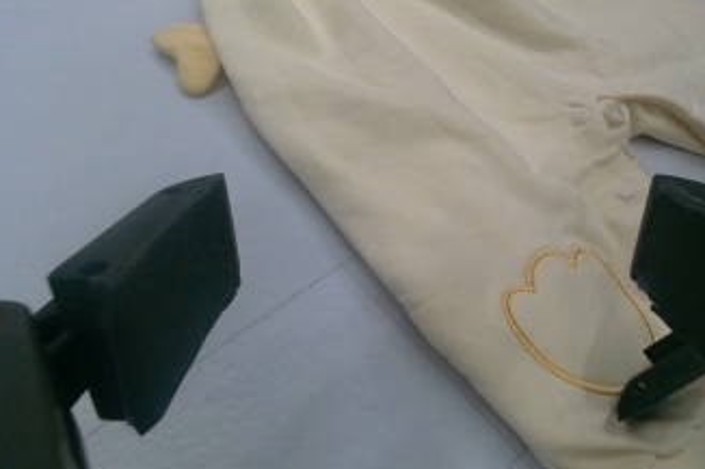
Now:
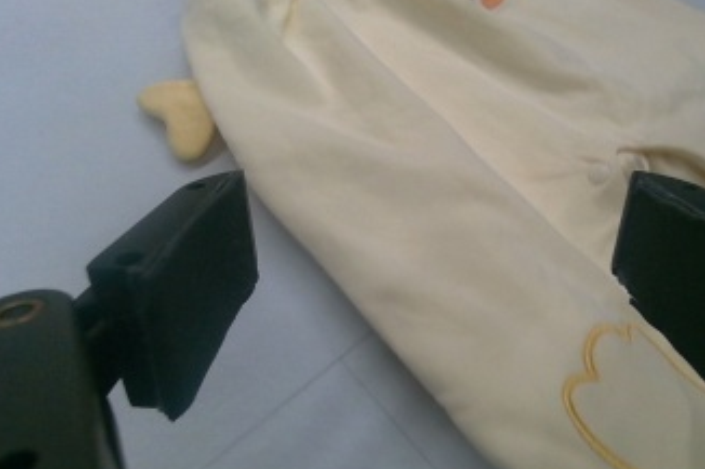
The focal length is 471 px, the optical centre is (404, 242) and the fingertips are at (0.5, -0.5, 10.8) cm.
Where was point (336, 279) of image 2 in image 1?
[317, 197]
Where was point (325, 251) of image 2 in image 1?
[310, 175]
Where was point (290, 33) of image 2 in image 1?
out of view
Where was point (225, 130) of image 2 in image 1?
[230, 69]
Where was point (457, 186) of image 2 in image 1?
[432, 124]
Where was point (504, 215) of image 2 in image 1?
[474, 150]
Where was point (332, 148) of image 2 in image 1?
[326, 86]
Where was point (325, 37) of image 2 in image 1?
out of view
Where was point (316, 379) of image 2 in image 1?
[321, 279]
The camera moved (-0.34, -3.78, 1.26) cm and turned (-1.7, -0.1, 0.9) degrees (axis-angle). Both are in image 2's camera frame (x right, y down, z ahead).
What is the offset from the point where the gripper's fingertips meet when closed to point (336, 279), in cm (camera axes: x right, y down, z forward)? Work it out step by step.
In image 1: (317, 197)
Lens distortion: small
With the camera's turn undone = (317, 197) rotated by (1.7, 0.1, -0.9) degrees = (317, 184)
Shift in y = 184 - 279 = -95 px
Pixels from centre = 184 - 242 = -58 px
Depth = (focal length × move down - pixels from centre × move ahead) / shift = (471 × (-3.78) - (-58) × 1.26) / (-95) = (-1780.38 - (-73.08)) / (-95) = -1707.3 / (-95) = 18.0 cm
Right of the camera = (x - centre x) × depth / focal length = (336 - 404) × 18.0 / 471 = -2.6 cm
Down from the camera = (y - centre y) × depth / focal length = (279 - 242) × 18.0 / 471 = 1.4 cm
From the fingertips = (right, down, depth) - fingertips = (-2.6, 1.4, 18.0) - (0.5, -0.5, 10.8) = (-3.1, 1.9, 7.2) cm
Between the fingers? no
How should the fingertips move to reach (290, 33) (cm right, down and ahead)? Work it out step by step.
In image 1: out of view, so can't triangulate
Depth by eye ≈ 23.9 cm
Right of the camera = (x - centre x) × depth / focal length = (290 - 404) × 23.9 / 471 = -5.8 cm
Down from the camera = (y - centre y) × depth / focal length = (33 - 242) × 23.9 / 471 = -10.6 cm
From the fingertips = (right, down, depth) - fingertips = (-5.8, -10.6, 23.9) - (0.5, -0.5, 10.8) = (-6.3, -10.1, 13.1) cm
Between the fingers? no
